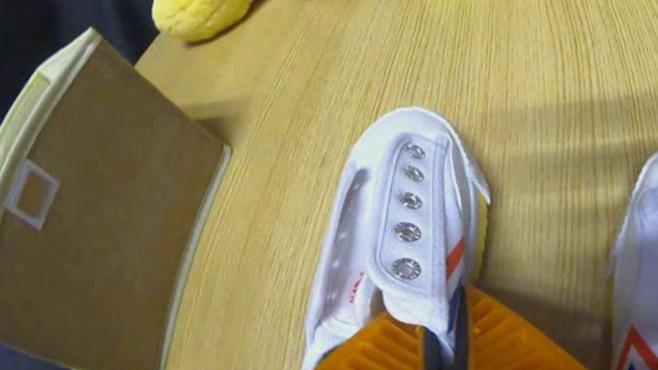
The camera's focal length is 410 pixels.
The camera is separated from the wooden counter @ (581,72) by 213 millimetres.
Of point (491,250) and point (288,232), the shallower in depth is point (491,250).
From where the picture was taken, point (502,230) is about 200 millimetres away.
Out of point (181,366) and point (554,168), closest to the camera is point (554,168).
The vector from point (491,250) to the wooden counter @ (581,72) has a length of 144 millimetres.
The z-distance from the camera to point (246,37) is 461 millimetres.
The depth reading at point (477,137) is 235 millimetres.
